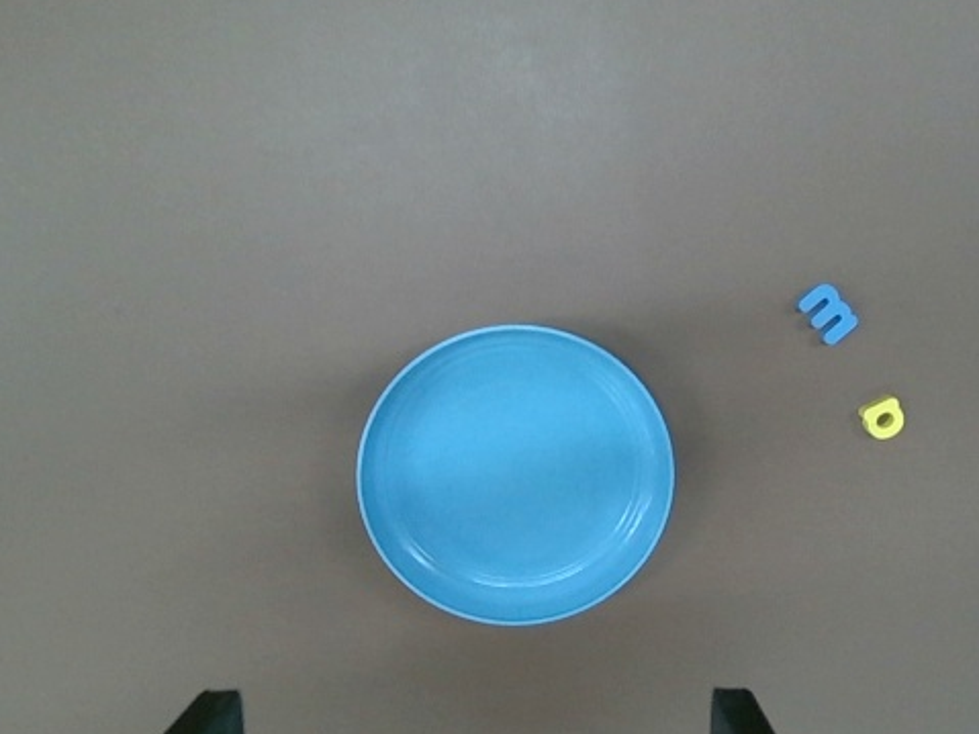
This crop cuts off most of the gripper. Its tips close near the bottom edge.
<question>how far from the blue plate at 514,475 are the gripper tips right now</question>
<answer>34.8 cm.</answer>
